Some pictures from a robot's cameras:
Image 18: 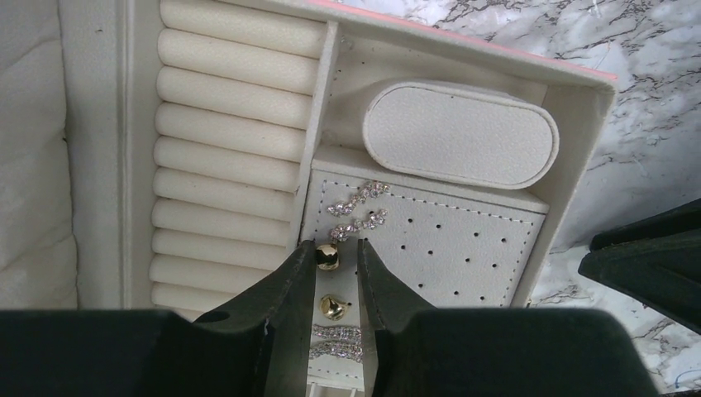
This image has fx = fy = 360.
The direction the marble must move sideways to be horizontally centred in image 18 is left.
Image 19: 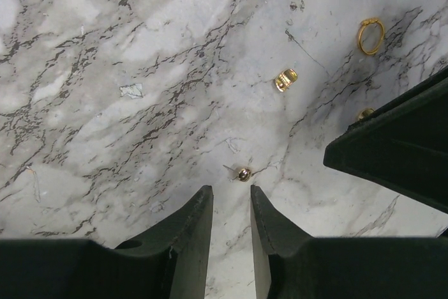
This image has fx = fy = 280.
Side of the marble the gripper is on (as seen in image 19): right
